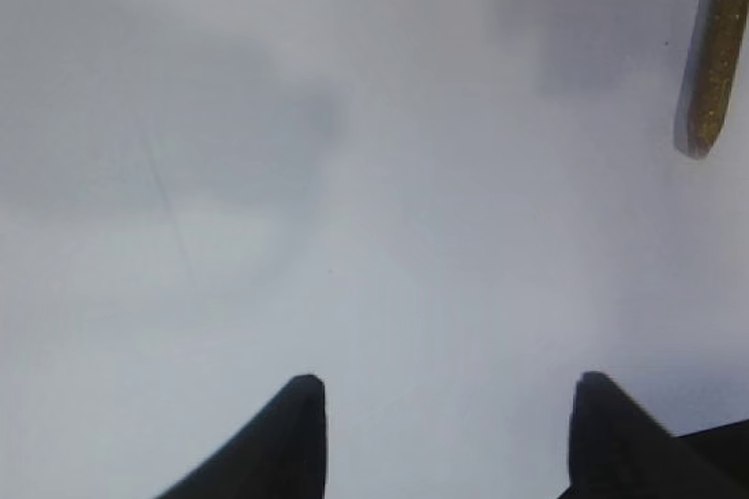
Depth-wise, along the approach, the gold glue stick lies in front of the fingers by 172mm.
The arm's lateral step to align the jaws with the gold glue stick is 107mm right.
